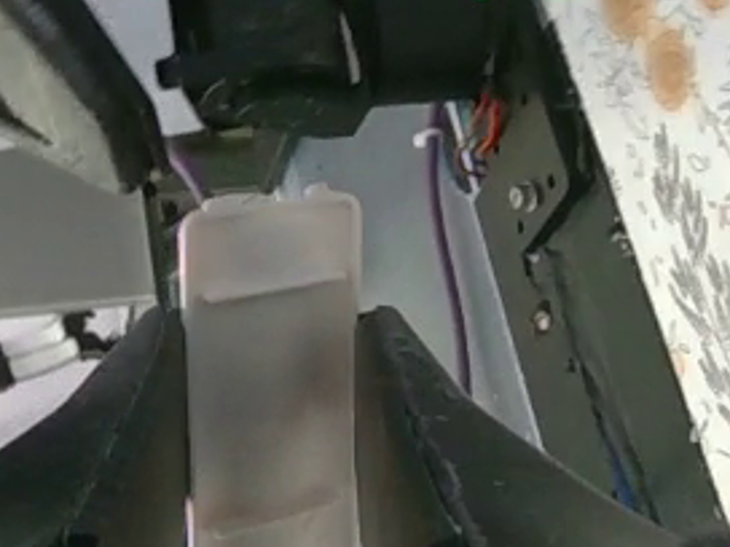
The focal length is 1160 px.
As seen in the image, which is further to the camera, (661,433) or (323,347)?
(661,433)

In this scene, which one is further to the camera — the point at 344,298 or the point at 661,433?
the point at 661,433

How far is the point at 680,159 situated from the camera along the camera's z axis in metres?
0.402

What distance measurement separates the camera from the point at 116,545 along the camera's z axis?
82mm

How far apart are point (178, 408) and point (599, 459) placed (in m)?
0.381

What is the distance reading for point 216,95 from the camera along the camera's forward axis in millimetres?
458

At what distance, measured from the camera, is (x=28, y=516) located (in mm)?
78

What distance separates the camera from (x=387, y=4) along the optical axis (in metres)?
0.486

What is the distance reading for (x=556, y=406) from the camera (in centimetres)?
50.9

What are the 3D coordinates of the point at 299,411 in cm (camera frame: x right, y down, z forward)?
(-0.8, 1.7, 14.4)

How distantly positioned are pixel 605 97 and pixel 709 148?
2.84 inches

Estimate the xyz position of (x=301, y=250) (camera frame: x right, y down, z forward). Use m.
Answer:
(-0.008, -0.003, 0.138)

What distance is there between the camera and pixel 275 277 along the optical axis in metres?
0.137

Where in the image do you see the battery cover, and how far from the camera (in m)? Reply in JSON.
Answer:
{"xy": [269, 508], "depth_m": 0.146}

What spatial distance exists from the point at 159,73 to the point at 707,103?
20.8 centimetres

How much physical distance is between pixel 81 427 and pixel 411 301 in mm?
597

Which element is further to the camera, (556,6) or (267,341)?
(556,6)

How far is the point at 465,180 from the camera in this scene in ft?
1.925
